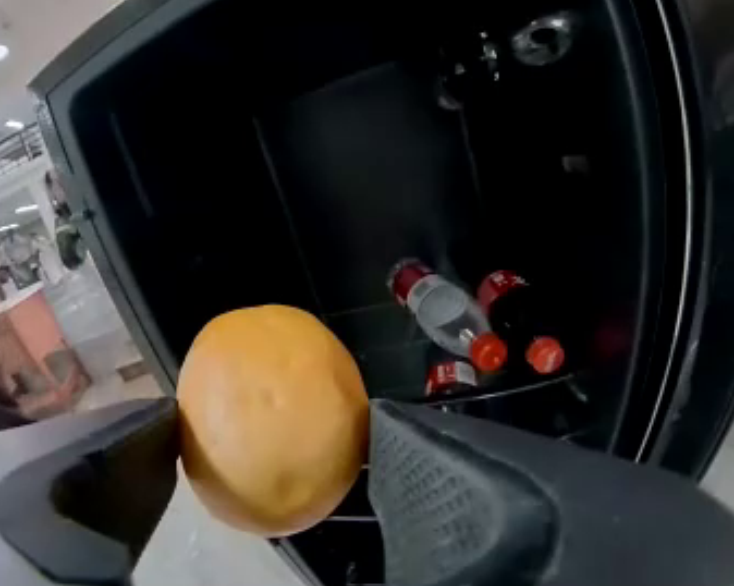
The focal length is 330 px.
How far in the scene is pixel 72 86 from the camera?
129mm

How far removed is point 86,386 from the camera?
1785 millimetres

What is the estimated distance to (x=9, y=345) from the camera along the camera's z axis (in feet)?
3.920

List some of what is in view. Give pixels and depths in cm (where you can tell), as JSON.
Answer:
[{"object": "open black fridge", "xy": [441, 114], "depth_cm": 40.5}, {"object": "fridge door", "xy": [713, 114]}]

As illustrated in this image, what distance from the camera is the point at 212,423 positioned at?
8.6 centimetres

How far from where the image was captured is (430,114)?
0.406 m

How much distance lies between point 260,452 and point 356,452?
32 millimetres

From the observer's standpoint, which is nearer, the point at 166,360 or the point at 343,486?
the point at 343,486

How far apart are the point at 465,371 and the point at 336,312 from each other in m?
0.243

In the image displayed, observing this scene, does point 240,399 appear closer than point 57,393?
Yes

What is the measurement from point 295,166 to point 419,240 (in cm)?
21.2

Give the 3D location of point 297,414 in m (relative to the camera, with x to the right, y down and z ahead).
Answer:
(-0.019, 0.036, 0.094)

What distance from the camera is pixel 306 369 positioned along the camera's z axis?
0.100 m

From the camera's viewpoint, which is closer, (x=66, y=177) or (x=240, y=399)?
(x=240, y=399)

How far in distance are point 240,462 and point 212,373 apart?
0.027 meters

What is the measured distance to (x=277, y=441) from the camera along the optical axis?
0.089m

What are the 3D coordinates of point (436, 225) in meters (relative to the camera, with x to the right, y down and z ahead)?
(0.102, -0.095, 0.481)

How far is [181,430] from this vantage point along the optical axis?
9.0 centimetres
